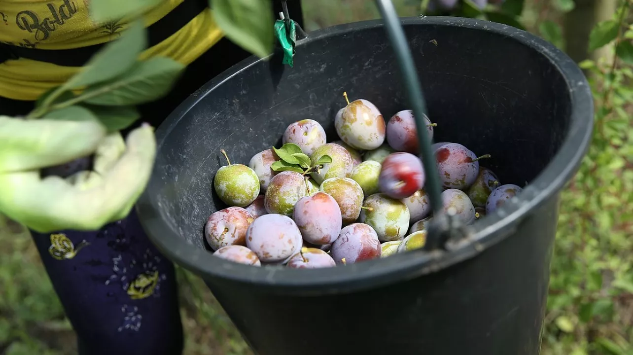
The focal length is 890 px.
End to end, the bucket rim spans about 27.8 centimeters.
The real width of the plum at (236, 184) is roughly 3.5 centimeters.
The straight-line distance between the plum at (236, 184) and the bucket rim at (405, 260) is 21.8 centimeters.
Of the two, the plum at (236, 184) and the bucket rim, the farther is the plum.
